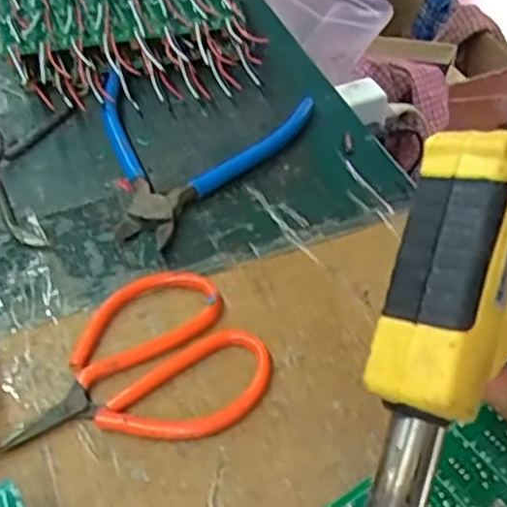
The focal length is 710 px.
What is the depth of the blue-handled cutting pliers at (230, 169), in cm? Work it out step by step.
Edges: (102, 113), (313, 113)
Physical size across the view ≈ 12.4 cm
Apparent size = 313 - 102 = 211 px
Depth = focal length · physical size / apparent size = 710 · 12.4 / 211 = 41.7 cm
